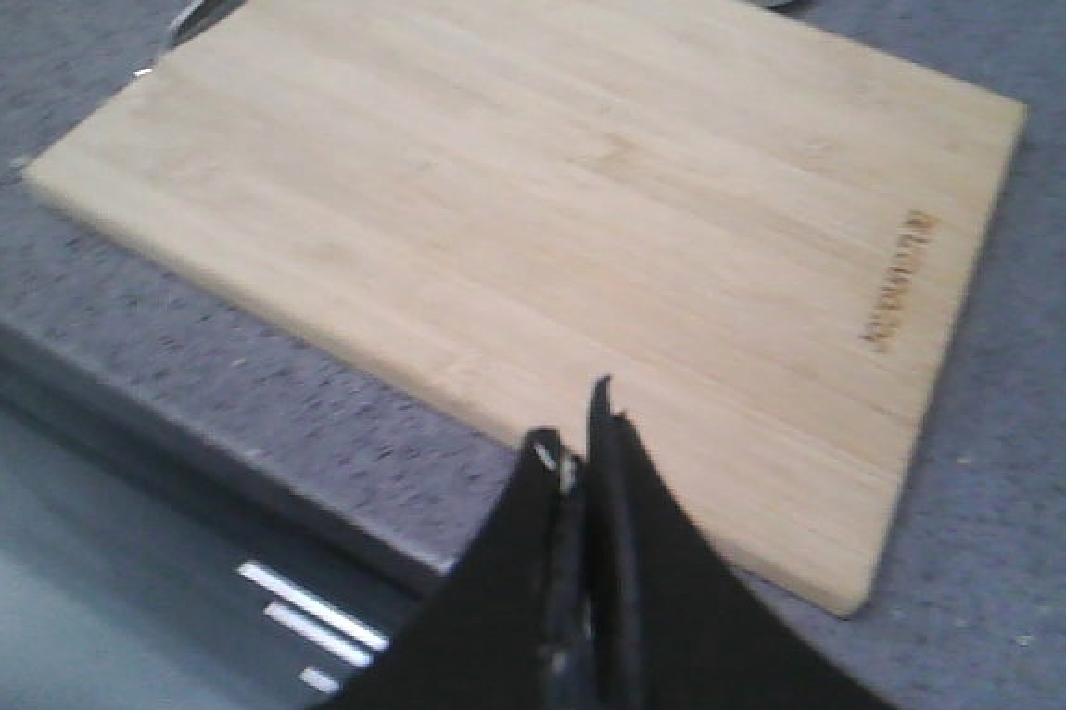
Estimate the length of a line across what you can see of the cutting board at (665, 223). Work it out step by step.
Real size ≈ 31.6 cm
Endpoints: (244, 7), (938, 364)
Apparent size = sqrt((938 - 244)^2 + (364 - 7)^2) = 780 px
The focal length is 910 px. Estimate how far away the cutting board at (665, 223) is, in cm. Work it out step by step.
Depth = focal length * real size / apparent size = 910 * 31.6 / 780 = 36.9 cm
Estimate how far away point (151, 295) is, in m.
0.331
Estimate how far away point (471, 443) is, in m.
0.307
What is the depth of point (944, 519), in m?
0.302
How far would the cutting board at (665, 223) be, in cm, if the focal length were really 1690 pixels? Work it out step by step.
Depth = focal length * real size / apparent size = 1690 * 31.6 / 780 = 68.5 cm
